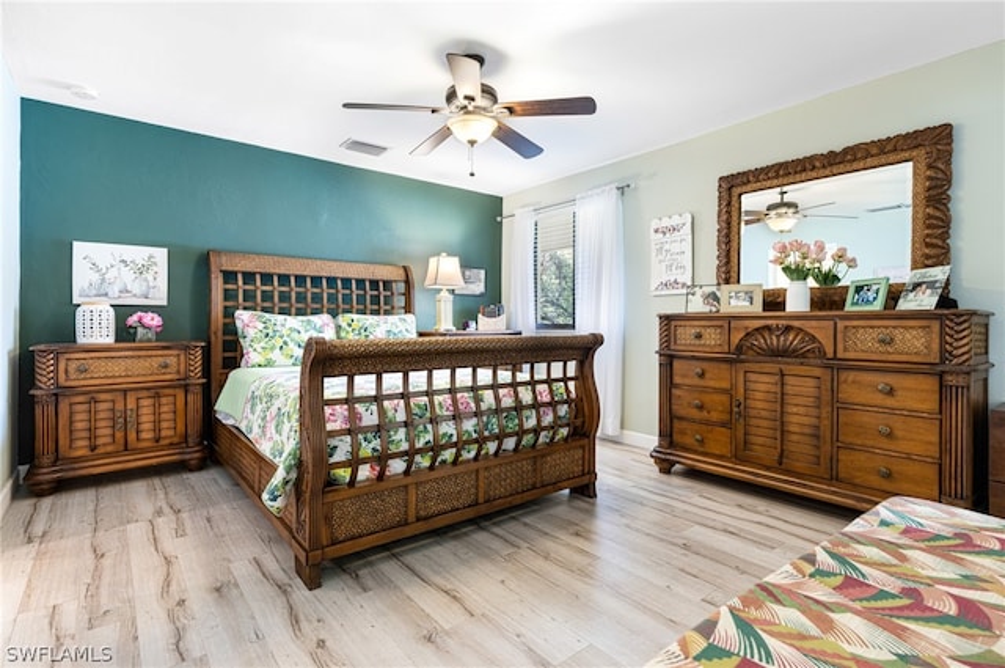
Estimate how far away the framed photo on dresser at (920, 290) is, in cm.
267.2
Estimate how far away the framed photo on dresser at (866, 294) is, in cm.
287.5
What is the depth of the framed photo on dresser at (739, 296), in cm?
338.3
